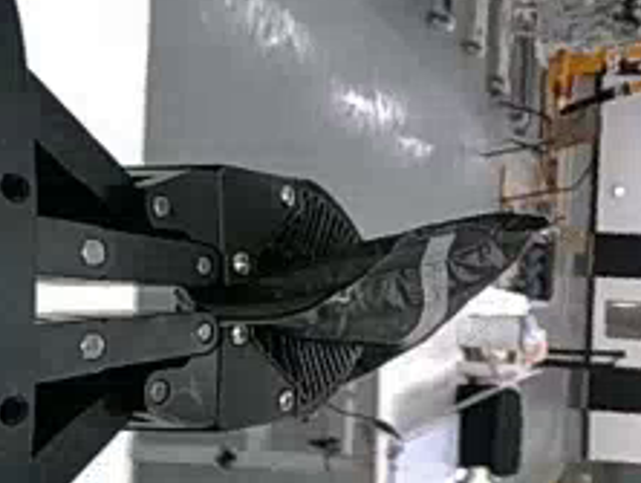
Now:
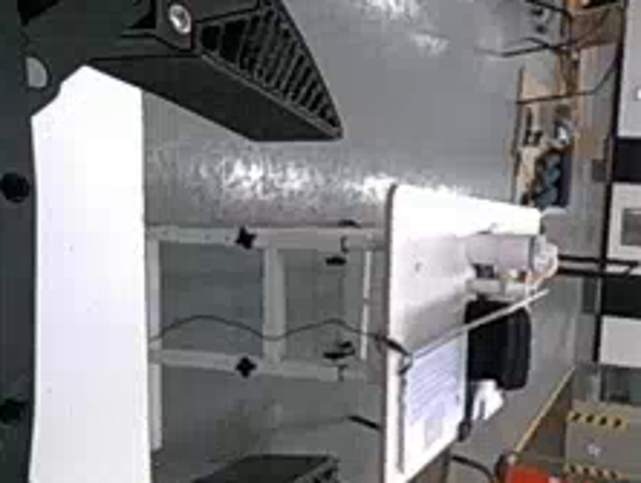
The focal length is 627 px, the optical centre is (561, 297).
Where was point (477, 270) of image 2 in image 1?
[467, 353]
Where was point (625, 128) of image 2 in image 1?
[604, 224]
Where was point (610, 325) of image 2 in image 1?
[598, 420]
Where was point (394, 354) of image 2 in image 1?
[384, 436]
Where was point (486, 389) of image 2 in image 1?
[478, 477]
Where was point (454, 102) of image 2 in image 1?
[439, 199]
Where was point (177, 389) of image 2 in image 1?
out of view
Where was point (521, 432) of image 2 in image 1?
out of view
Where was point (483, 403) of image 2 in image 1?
out of view
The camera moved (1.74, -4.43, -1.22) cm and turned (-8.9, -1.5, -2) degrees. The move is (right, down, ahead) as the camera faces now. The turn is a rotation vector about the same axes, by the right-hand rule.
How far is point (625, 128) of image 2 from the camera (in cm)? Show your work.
Same point in image 1: (604, 224)
Lens distortion: small
With the camera's turn undone = (604, 224) rotated by (8.9, 1.5, 2) degrees = (626, 124)
Disparity in y = 124 − 128 = -4 px, too small to triangulate
Depth ≈ 939.5 cm
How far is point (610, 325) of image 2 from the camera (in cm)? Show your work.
Same point in image 1: (598, 420)
Lens distortion: small
With the camera's turn undone = (598, 420) rotated by (8.9, 1.5, 2) degrees = (611, 323)
Disparity in y = 323 − 325 = -2 px, too small to triangulate
Depth ≈ 970.3 cm
